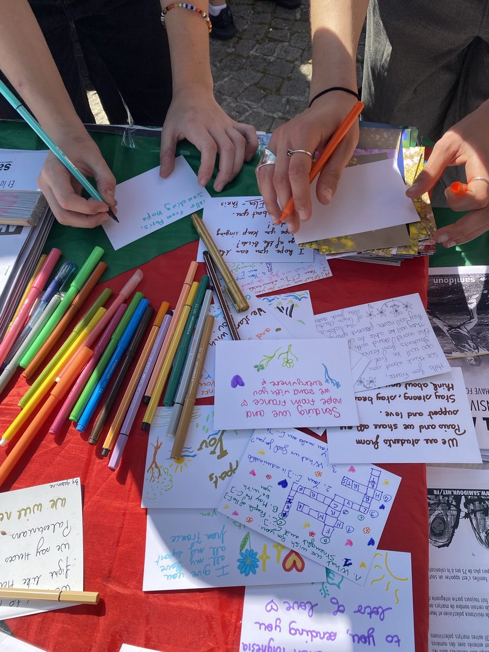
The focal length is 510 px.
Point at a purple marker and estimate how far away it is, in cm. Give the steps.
Position in the image: (138, 395)
Opposite edges: (110, 468), (170, 310)
Apparent size = √((170 - 110)² + (468 - 310)²) = 169 px
Actual size ≈ 16.1 cm
Depth = focal length × actual size / apparent size = 510 × 16.1 / 169 = 48.6 cm
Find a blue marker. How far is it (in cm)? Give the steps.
Position in the image: (111, 365)
Opposite edges: (80, 431), (145, 299)
Apparent size = √((145 - 80)² + (431 - 299)²) = 147 px
Actual size ≈ 14.5 cm
Depth = focal length × actual size / apparent size = 510 × 14.5 / 147 = 50.3 cm
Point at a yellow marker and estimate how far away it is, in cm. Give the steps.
Position in the image: (168, 359)
Opposite edges: (143, 430), (195, 281)
Apparent size = √((195 - 143)² + (430 - 281)²) = 158 px
Actual size ≈ 15.3 cm
Depth = focal length × actual size / apparent size = 510 × 15.3 / 158 = 49.4 cm
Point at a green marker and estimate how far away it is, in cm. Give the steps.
Position in the image: (185, 343)
Opposite edges: (165, 405), (205, 276)
Apparent size = √((205 - 165)² + (405 - 276)²) = 135 px
Actual size ≈ 13.3 cm
Depth = focal length × actual size / apparent size = 510 × 13.3 / 135 = 50.2 cm
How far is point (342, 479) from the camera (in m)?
0.438
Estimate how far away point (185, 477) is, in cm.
44.8
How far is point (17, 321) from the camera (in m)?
0.531
